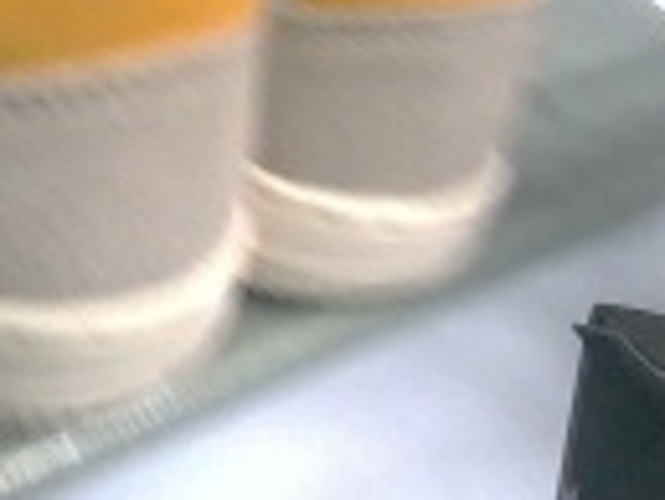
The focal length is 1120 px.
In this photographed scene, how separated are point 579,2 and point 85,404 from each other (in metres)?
0.226

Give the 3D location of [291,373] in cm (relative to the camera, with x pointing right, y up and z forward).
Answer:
(-0.7, -2.1, 18.9)

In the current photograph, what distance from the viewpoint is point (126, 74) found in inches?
5.24

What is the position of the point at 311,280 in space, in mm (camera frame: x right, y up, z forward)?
(-4, -5, 187)

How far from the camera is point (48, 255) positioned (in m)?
0.141

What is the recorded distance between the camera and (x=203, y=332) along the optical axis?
6.47 inches

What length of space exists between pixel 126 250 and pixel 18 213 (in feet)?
0.052

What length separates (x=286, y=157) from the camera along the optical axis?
17.5 centimetres

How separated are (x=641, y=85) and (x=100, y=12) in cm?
21.1

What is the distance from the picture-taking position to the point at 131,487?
0.523ft

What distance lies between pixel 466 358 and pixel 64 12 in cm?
10.8

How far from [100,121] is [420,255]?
0.235 feet

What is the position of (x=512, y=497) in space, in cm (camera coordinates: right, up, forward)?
(2.9, -4.1, 18.8)

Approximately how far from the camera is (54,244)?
0.141 metres

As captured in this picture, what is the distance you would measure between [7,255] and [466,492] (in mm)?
87

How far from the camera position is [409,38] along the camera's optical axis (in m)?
0.168

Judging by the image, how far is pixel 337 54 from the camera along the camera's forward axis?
16.7cm

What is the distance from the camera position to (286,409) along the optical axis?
0.183 m
